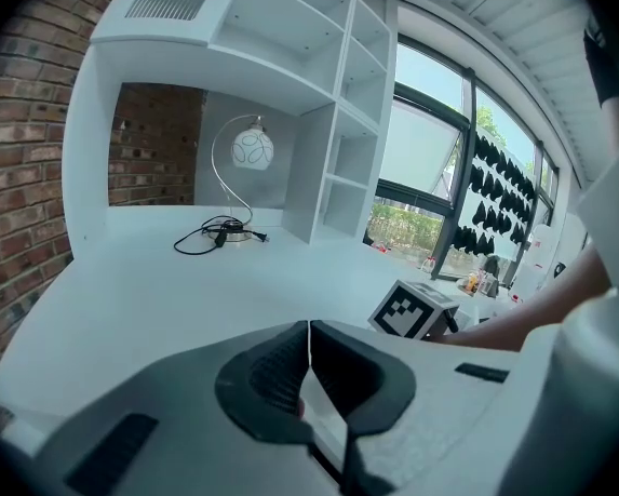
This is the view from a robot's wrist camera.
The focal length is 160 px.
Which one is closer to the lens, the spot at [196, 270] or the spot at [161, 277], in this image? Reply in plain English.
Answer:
The spot at [161, 277].
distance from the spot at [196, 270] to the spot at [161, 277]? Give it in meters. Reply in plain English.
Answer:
Approximately 0.072 m.
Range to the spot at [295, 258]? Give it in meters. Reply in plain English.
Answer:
It's 0.465 m away.
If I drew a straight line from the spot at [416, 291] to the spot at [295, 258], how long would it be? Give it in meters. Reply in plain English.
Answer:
About 0.347 m, straight-line.
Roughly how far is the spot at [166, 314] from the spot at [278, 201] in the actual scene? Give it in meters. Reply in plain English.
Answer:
It's about 0.885 m.
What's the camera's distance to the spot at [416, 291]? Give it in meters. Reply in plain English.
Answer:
Approximately 0.155 m.
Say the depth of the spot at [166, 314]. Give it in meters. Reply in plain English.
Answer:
Maybe 0.187 m.
